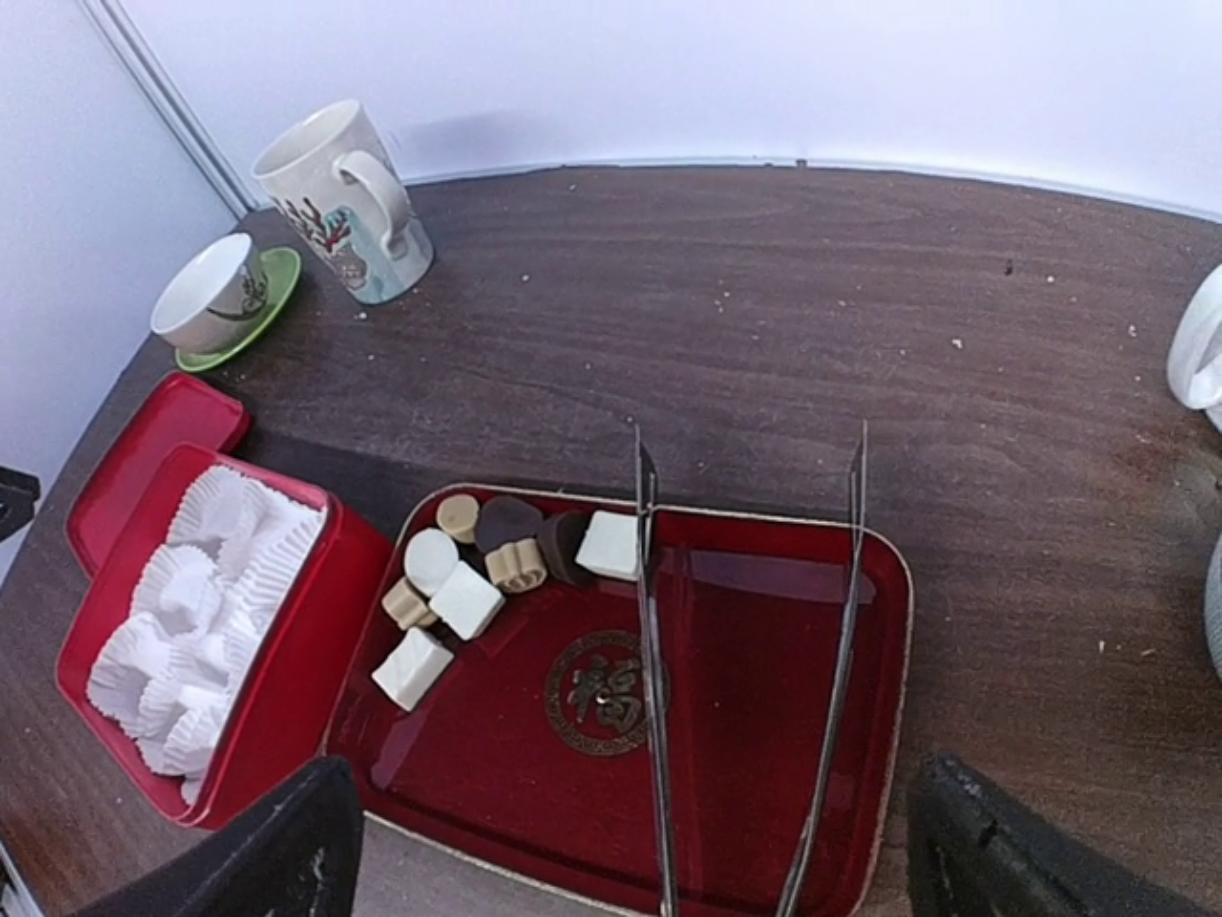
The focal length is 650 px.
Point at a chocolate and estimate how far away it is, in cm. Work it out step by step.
Position in the image: (562, 533)
Endpoints: (562, 513), (566, 582)
Span in pixels = sqrt((566 - 562)**2 + (582 - 513)**2) = 69 px
Actual span ~ 3.0 cm
Depth = focal length * actual span / span in pixels = 650 * 3.0 / 69 = 28.3 cm
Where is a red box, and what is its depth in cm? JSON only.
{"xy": [287, 702], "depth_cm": 26.0}
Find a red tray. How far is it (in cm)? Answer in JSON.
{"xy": [493, 774], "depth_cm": 25.2}
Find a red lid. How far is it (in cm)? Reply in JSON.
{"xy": [184, 409], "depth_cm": 47.9}
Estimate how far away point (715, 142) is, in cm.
46.8
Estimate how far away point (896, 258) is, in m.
0.36
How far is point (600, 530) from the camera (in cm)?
28.5
